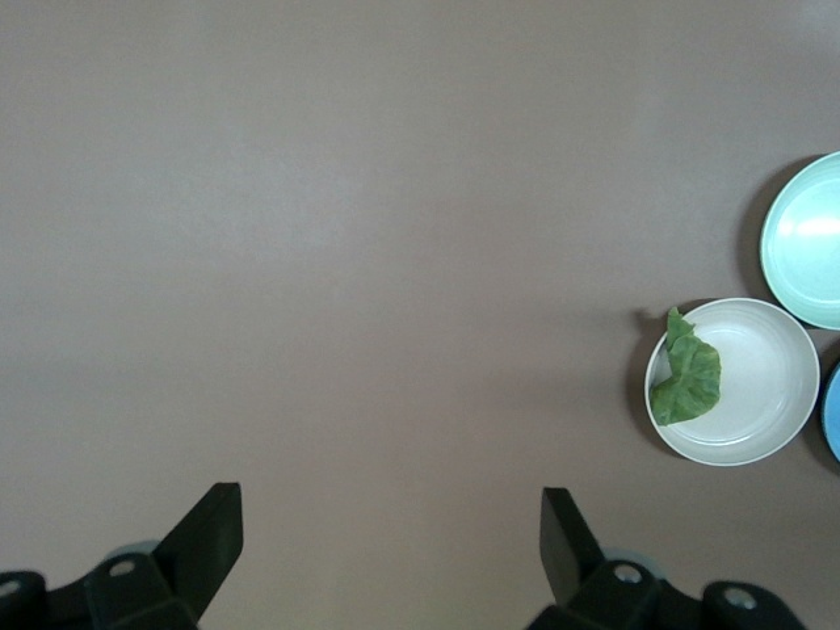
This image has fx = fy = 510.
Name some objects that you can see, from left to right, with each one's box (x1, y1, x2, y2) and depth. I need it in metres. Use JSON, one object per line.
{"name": "white plate", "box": [644, 298, 820, 466], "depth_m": 0.591}
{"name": "green leaf", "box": [651, 307, 721, 425], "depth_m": 0.589}
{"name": "mint green plate", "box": [760, 152, 840, 329], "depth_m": 0.570}

